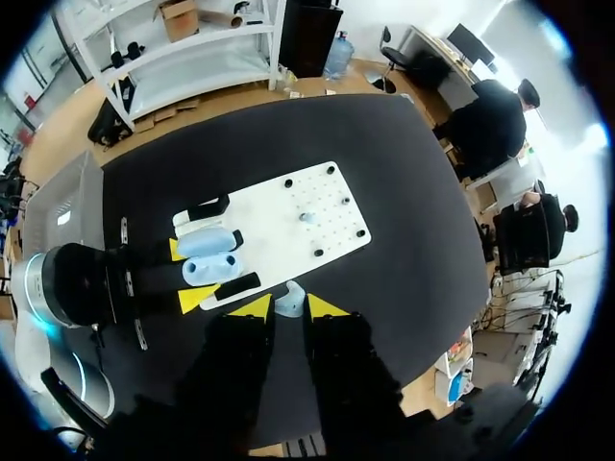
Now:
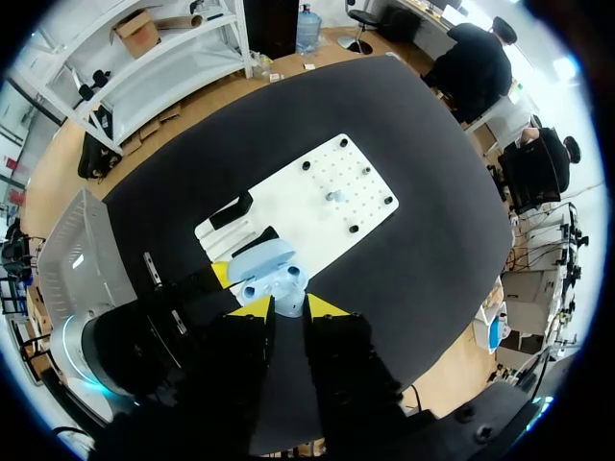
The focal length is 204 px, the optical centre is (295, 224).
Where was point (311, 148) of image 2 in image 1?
[299, 168]
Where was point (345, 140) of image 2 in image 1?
[332, 168]
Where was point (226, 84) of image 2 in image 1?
[247, 91]
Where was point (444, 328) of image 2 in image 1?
[395, 371]
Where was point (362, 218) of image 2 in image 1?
[330, 245]
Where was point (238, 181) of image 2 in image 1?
[225, 183]
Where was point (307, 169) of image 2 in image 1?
[289, 187]
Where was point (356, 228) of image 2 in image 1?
[321, 252]
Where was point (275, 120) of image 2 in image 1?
[273, 135]
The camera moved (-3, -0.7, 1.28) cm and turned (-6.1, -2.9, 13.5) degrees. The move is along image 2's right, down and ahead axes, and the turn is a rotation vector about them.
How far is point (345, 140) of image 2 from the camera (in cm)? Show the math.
Same point in image 1: (332, 168)
Lens distortion: too large to triangulate
Depth by eye ≈ 31.2 cm
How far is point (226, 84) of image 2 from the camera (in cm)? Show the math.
Same point in image 1: (247, 91)
Lens distortion: too large to triangulate
Depth by eye ≈ 117.9 cm
